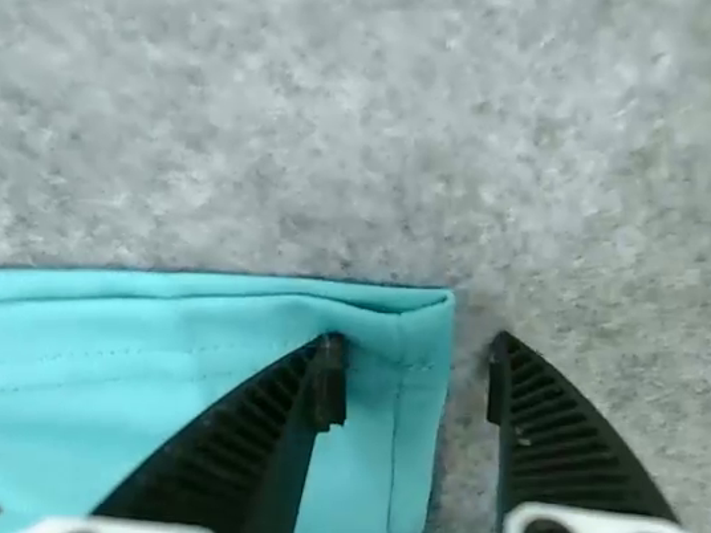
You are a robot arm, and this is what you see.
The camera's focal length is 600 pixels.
How much distance separates the camera from the surface at (x=326, y=154)? [millimeters] Use a full sentence. Looking through the camera, the surface at (x=326, y=154) is about 103 millimeters away.
how far away is the teal hem @ (x=153, y=344) from the surface at (x=341, y=165)
[millimeters] Use a full sentence. The real-world distance between the surface at (x=341, y=165) and the teal hem @ (x=153, y=344) is approximately 51 millimeters.
Which of the surface at (x=341, y=165) and the surface at (x=316, y=446) is at the front, depth-wise? Use a full sentence. For the surface at (x=341, y=165) versus the surface at (x=316, y=446), closer to the camera is the surface at (x=341, y=165).
The teal hem @ (x=153, y=344) is how far from the camera? [millimeters] Use a full sentence. Seen from the camera, the teal hem @ (x=153, y=344) lies at a depth of 118 millimeters.
